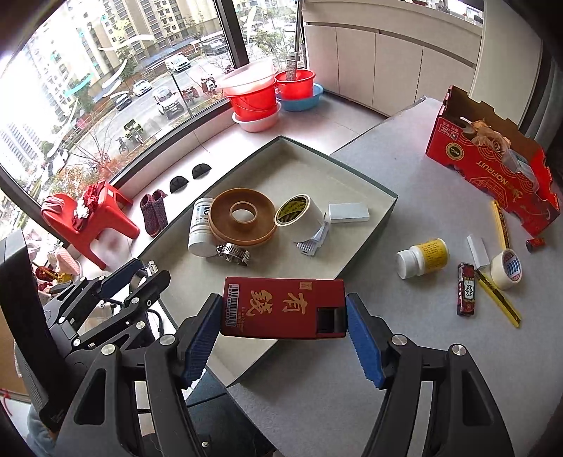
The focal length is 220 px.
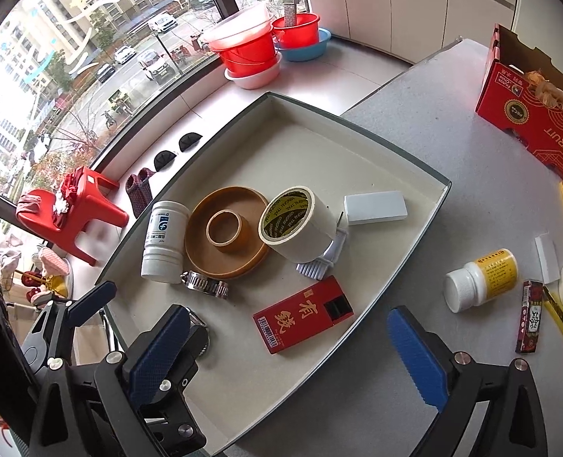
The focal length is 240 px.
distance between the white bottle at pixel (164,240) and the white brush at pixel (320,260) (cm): 12.8
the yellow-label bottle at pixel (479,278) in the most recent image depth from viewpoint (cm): 12.2
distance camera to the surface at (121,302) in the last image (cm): 21.4
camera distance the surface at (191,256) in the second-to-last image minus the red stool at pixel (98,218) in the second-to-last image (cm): -55.1
